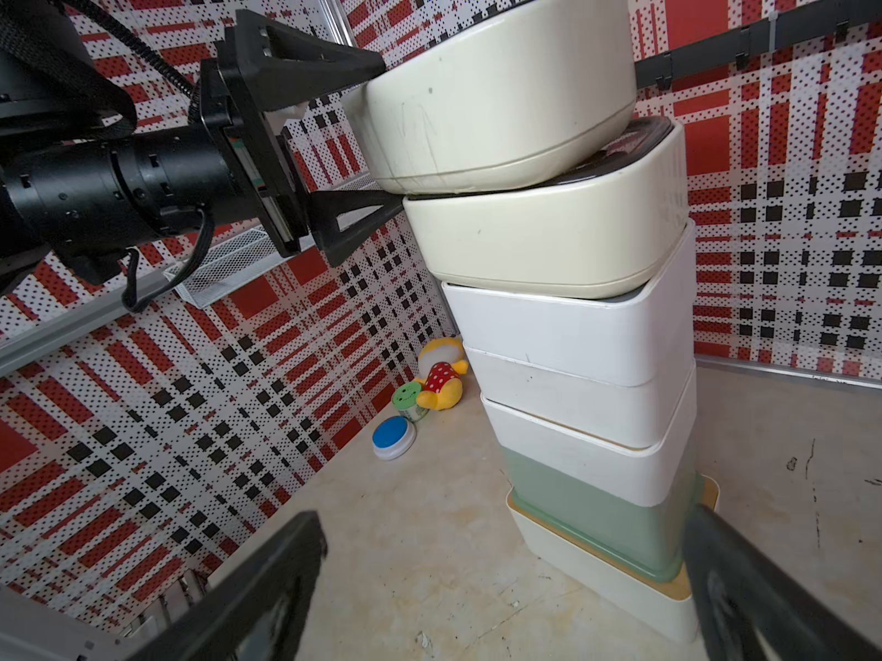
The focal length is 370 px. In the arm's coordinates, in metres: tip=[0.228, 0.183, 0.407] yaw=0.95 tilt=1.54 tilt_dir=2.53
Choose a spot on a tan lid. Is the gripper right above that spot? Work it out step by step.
Tan lid: pixel (671, 586)
Spot straight below the gripper: below the image
Offset right in the image ≈ 0.075 m
Offset up in the image ≈ 0.131 m
Image right, in the arm's axes = (cos(yaw), sin(yaw)) = (cos(0.95), sin(0.95)) = (0.582, 0.813)
Image up, in the arm's axes = (-sin(yaw), cos(yaw)) = (-0.813, 0.582)
Move = offset right × image right + offset up × image up = 0.075 × (0.582, 0.813) + 0.131 × (-0.813, 0.582) = (-0.063, 0.137) m
Target = tip + move = (0.228, 0.183) + (-0.063, 0.137) = (0.165, 0.320) m
Length of the move = √((-0.063)² + 0.137²) = 0.151 m
Lined up (within 0.02 m)? 0.151 ≥ 0.02, so no
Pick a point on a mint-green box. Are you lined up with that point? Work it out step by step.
Mint-green box: pixel (591, 514)
Spot straight below the gripper: below the image
Offset right in the image ≈ 0.021 m
Offset up in the image ≈ 0.172 m
Image right, in the arm's axes = (cos(yaw), sin(yaw)) = (cos(0.95), sin(0.95)) = (0.582, 0.813)
Image up, in the arm's axes = (-sin(yaw), cos(yaw)) = (-0.813, 0.582)
Move = offset right × image right + offset up × image up = 0.021 × (0.582, 0.813) + 0.172 × (-0.813, 0.582) = (-0.128, 0.117) m
Target = tip + move = (0.228, 0.183) + (-0.128, 0.117) = (0.100, 0.300) m
Length of the move = √((-0.128)² + 0.117²) = 0.173 m
Lined up (within 0.02 m)? 0.173 ≥ 0.02, so no
